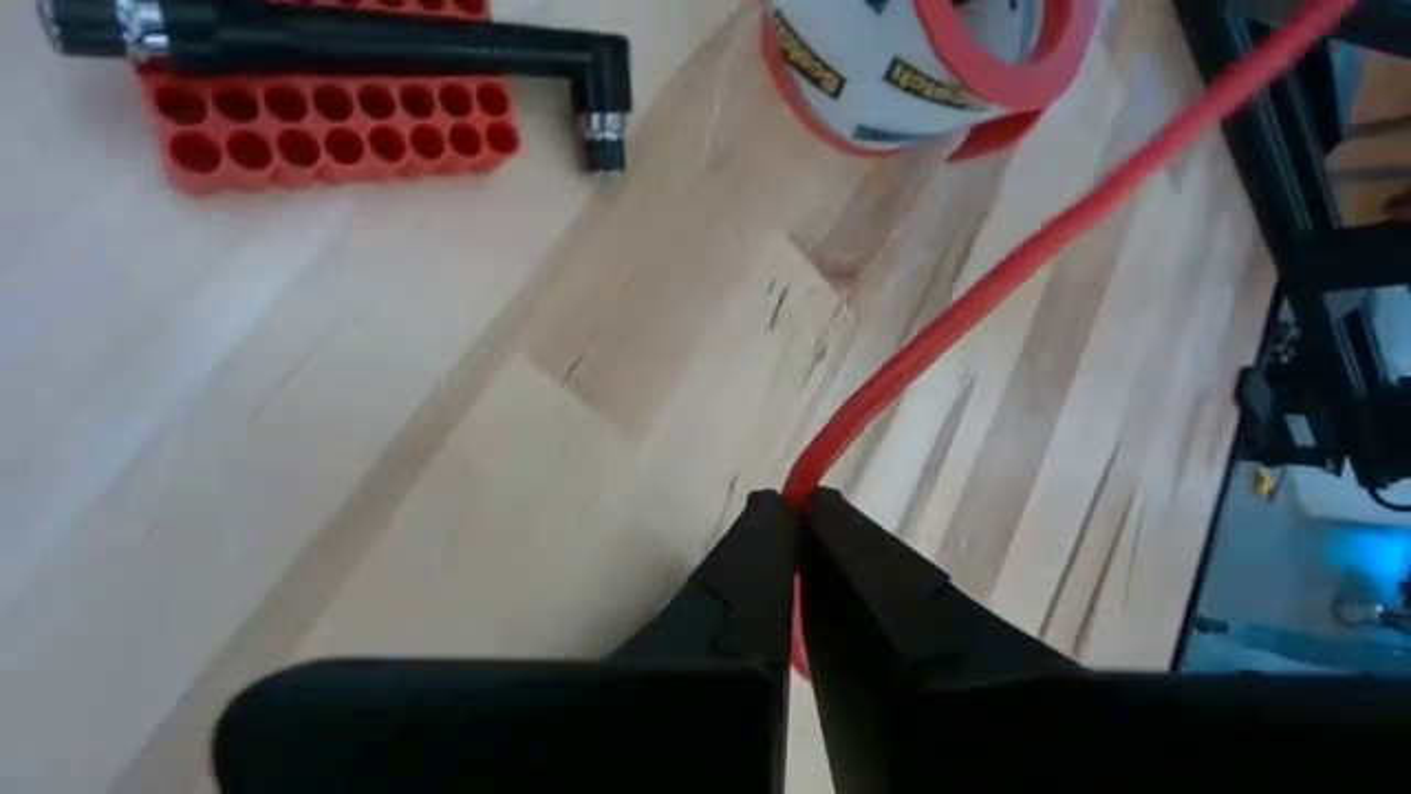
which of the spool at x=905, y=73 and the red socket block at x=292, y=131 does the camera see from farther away The spool.
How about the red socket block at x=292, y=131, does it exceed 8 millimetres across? Yes.
